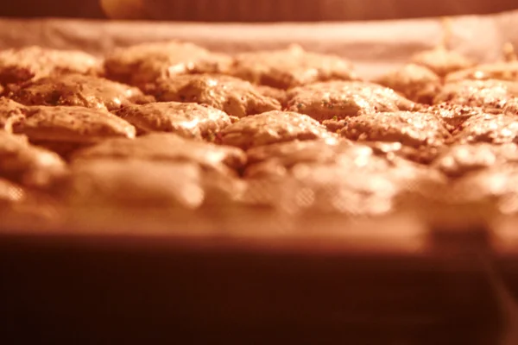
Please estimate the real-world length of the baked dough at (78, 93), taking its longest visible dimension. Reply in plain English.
I'd say 7.0 cm.
